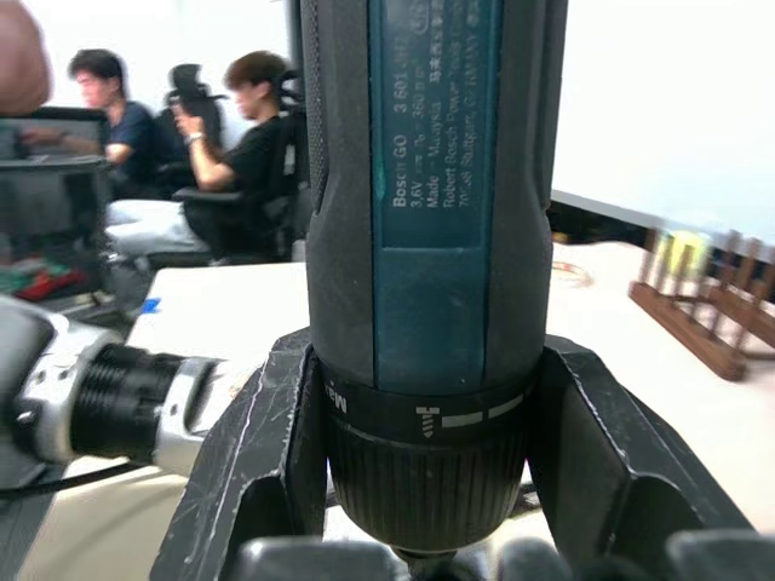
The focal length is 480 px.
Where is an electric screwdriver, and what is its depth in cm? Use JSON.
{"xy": [434, 93], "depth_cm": 5.8}
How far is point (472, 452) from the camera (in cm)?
7.1
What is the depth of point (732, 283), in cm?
57.1
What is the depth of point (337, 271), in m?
0.07
